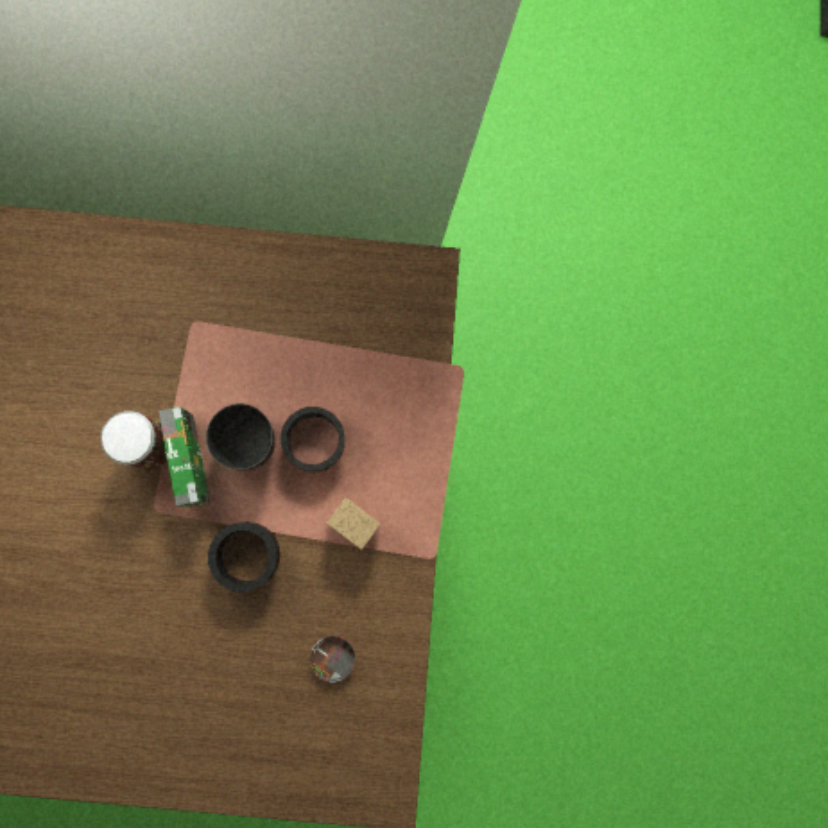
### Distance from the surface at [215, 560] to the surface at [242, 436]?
19.0 centimetres

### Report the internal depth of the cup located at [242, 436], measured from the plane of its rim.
7.9 centimetres

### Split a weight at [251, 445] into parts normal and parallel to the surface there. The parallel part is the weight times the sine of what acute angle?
0 deg

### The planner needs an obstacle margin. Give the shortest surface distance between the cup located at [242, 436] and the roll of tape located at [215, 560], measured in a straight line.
7.4 centimetres

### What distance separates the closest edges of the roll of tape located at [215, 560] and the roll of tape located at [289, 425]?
10.1 centimetres

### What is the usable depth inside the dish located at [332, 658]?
1.3 centimetres

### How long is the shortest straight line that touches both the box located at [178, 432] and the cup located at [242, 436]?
2.6 centimetres

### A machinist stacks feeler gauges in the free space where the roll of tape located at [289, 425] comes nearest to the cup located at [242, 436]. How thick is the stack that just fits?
0.8 centimetres

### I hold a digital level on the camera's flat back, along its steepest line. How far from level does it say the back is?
10 deg

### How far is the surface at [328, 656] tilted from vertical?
90 deg

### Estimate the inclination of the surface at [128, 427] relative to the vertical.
90 deg

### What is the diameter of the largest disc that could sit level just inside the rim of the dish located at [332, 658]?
6.3 centimetres

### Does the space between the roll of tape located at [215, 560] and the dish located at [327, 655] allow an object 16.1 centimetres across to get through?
no

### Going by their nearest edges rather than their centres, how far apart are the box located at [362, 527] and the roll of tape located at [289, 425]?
5.2 centimetres

